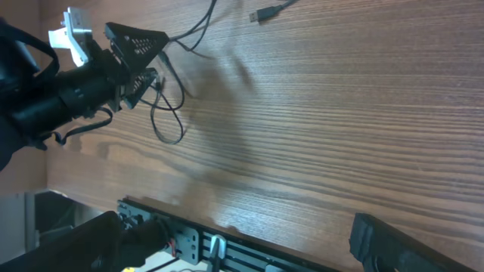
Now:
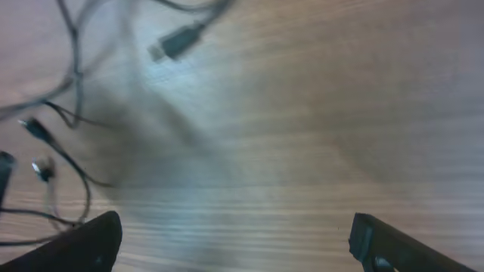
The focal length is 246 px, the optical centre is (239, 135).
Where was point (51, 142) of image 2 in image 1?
[170, 65]
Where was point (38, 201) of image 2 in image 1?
[143, 104]
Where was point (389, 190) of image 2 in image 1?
[364, 117]
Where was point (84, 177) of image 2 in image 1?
[180, 90]
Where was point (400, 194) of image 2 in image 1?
[370, 120]
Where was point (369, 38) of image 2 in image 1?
[369, 25]
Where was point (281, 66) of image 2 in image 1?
[318, 35]
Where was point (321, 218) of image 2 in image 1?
[319, 132]
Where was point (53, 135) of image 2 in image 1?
[170, 62]
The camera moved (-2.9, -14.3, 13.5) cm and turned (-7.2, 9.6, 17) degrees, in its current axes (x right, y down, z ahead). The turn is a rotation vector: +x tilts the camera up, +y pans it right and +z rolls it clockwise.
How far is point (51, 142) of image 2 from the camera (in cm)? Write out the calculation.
Match in image 1: (170, 65)
Lens distortion: small
Corrected for the turn = (170, 65) rotated by (7.2, -9.6, -17) degrees = (94, 57)
Disparity in y = 57 - 142 = -85 px
Pixels from centre = 57 - 135 = -78 px
Depth = (focal length * move down - pixels from centre * move ahead) / disparity = (246 * (-14.3) - (-78) * 13.5) / (-85) = (-3517.8 - (-1053)) / (-85) = -2464.8 / (-85) = 29.0 cm
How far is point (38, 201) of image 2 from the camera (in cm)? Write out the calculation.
Match in image 1: (143, 104)
Lens distortion: small
Corrected for the turn = (143, 104) rotated by (7.2, -9.6, -17) degrees = (80, 108)
Disparity in y = 108 - 201 = -93 px
Pixels from centre = 108 - 135 = -27 px
Depth = (focal length * move down - pixels from centre * move ahead) / disparity = (246 * (-14.3) - (-27) * 13.5) / (-93) = (-3517.8 - (-364.5)) / (-93) = -3153.3 / (-93) = 33.9 cm
